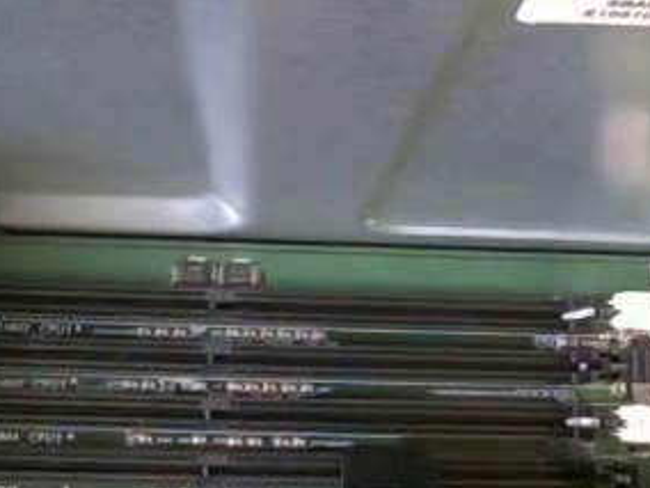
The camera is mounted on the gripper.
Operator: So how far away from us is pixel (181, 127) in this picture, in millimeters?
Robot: From the viewpoint of this photo, pixel (181, 127) is 126 millimeters away.
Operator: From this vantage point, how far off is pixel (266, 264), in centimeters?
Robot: The estimated depth of pixel (266, 264) from the camera is 17.7 centimeters.
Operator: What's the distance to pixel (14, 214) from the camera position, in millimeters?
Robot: In camera coordinates, pixel (14, 214) has a depth of 172 millimeters.
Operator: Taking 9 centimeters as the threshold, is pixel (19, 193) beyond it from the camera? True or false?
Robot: True
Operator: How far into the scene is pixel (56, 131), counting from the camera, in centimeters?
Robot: The estimated depth of pixel (56, 131) from the camera is 13.0 centimeters.
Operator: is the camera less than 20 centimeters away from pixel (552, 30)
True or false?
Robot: True
